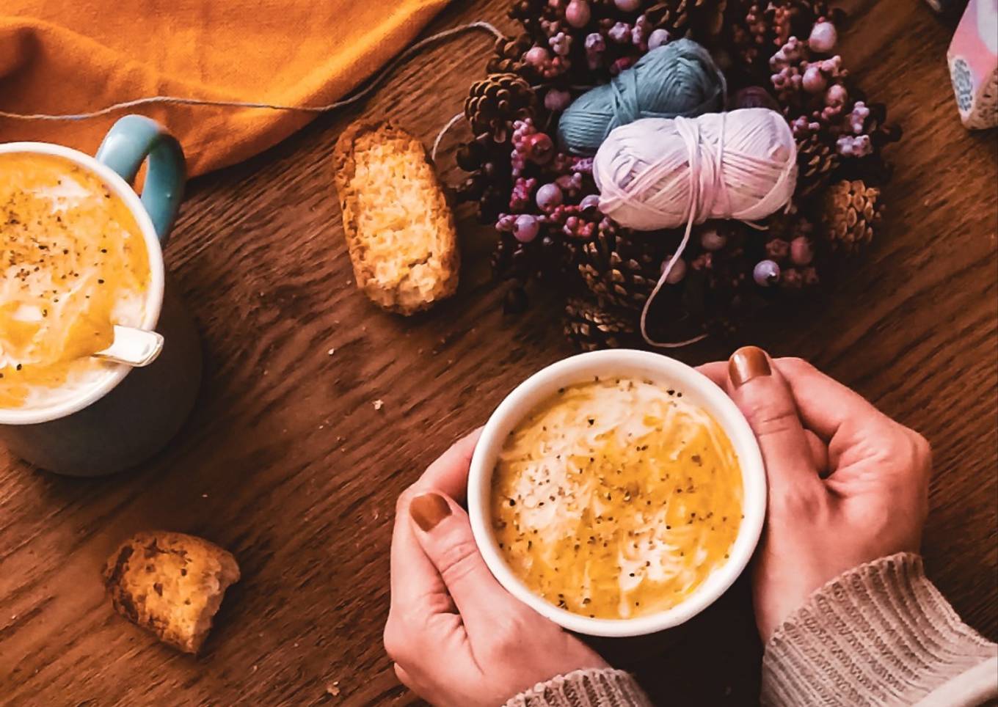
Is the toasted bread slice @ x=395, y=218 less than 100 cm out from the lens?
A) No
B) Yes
B
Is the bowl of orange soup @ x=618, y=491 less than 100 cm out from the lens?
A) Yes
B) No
A
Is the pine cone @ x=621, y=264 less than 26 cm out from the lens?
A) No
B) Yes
A
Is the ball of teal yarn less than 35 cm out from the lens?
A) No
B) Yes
A
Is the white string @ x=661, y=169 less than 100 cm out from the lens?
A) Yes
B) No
A
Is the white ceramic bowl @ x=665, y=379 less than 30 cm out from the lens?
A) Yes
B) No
B
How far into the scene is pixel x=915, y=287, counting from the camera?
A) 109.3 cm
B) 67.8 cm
B
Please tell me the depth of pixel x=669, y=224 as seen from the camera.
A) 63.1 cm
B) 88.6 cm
A
